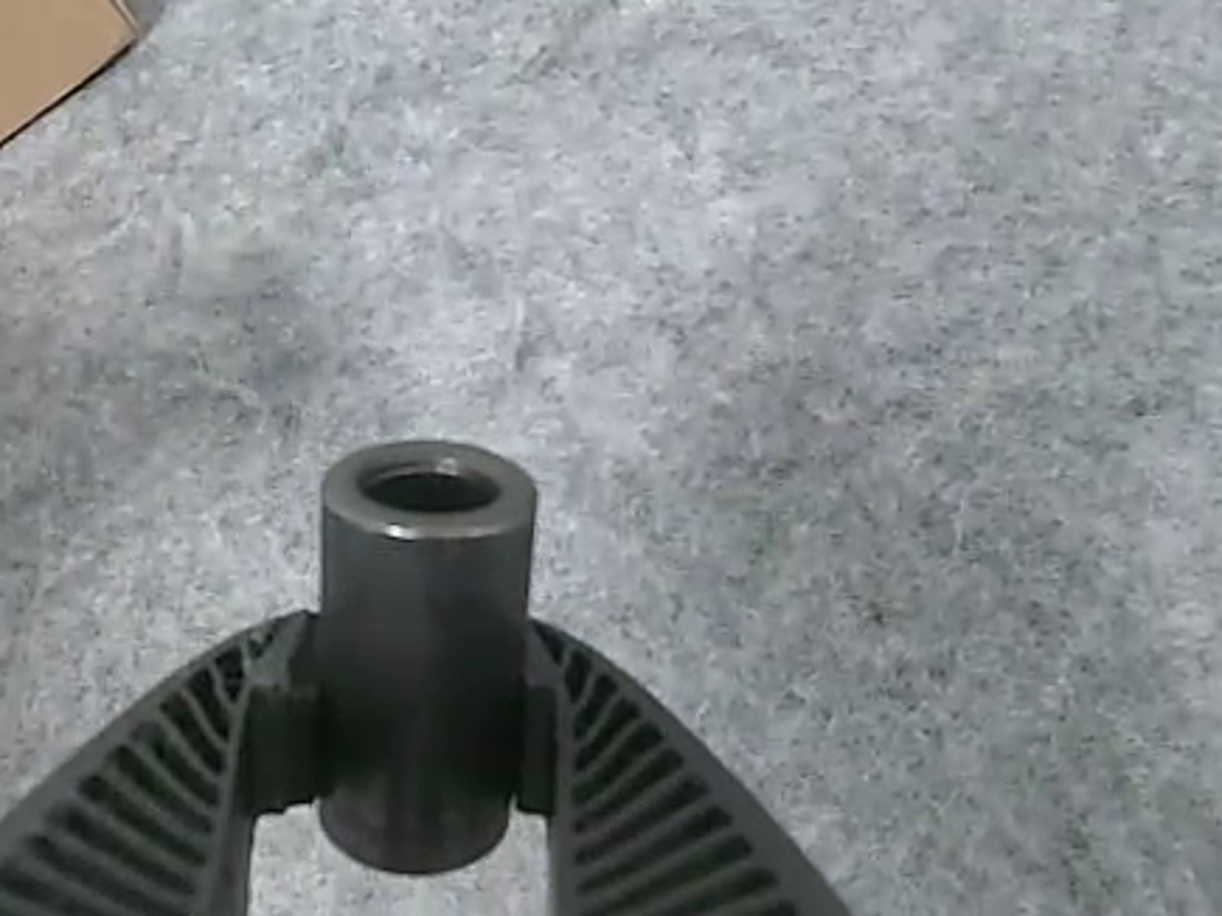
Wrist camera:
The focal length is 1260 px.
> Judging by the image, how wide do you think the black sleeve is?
0.020 m
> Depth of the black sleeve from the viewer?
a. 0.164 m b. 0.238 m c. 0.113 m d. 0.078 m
c
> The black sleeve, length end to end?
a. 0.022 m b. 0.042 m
b
